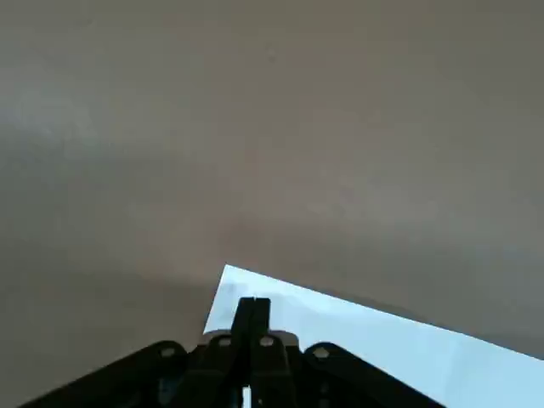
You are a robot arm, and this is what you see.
Can you estimate how far the spot at pixel (x=325, y=169) is from the spot at pixel (x=324, y=137) in cm?
=> 1.7 cm
How far off is the spot at pixel (x=476, y=207) from whoever took this picture in cm?
=> 18.9 cm
Are the camera and the spot at pixel (x=325, y=169) separated by more than 7 cm? Answer yes or no.
=> yes
the camera and the spot at pixel (x=64, y=106) more than 13 cm apart? Answer yes or no.
=> yes
From this vantage point, how far off is the spot at pixel (x=288, y=139) in cm?
=> 17.6 cm
Depth of the spot at pixel (x=387, y=64) from the viewer in cm?
=> 18.0 cm
What's the depth to the spot at pixel (x=324, y=137) in cm?
=> 17.8 cm
